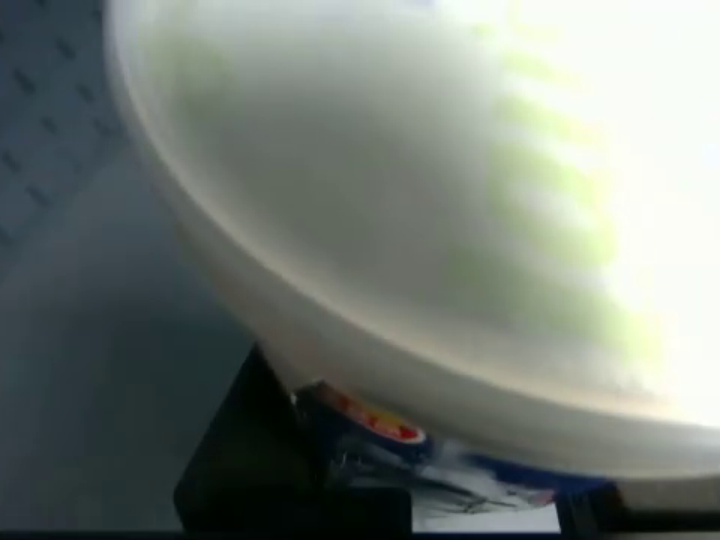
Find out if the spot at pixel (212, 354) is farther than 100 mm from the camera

Yes

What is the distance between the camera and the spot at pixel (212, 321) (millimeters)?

About 238 mm.

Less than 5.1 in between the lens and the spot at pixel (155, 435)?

No

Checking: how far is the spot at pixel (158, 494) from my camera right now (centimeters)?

Depth: 20.2 cm.

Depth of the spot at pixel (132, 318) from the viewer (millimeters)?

Maybe 237 mm.

